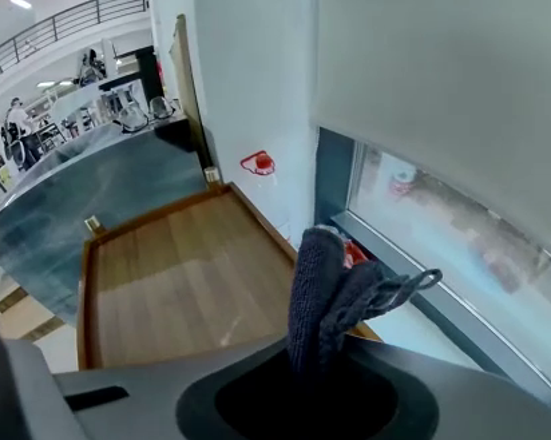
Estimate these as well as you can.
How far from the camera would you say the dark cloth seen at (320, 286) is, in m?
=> 0.08
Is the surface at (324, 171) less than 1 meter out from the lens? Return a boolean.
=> True
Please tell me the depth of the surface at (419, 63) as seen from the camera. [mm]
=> 182
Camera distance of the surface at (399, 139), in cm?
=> 25
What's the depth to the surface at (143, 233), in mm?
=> 325
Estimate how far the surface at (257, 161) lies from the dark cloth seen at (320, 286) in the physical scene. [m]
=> 0.36
